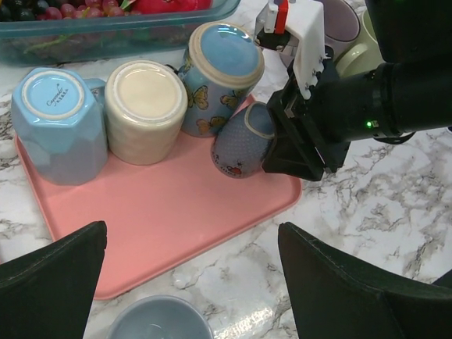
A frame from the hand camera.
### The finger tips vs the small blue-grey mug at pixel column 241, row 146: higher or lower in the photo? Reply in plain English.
In the photo, the finger tips appear lower than the small blue-grey mug at pixel column 241, row 146.

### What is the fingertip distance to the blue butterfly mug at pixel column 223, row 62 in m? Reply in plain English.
Distance from the fingertips to the blue butterfly mug at pixel column 223, row 62: 0.216 meters.

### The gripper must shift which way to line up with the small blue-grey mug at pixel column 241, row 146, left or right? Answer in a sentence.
With the gripper as reference, the small blue-grey mug at pixel column 241, row 146 sits to the right.

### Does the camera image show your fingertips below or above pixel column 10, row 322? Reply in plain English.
In the camera image, the fingertips are above pixel column 10, row 322.

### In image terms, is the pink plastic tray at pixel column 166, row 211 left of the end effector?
Yes.

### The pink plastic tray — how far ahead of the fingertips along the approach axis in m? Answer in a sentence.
Depth-wise, along the approach, the pink plastic tray lies in front of the fingers by 0.132 meters.

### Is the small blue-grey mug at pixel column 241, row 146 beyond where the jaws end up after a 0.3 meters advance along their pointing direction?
No.

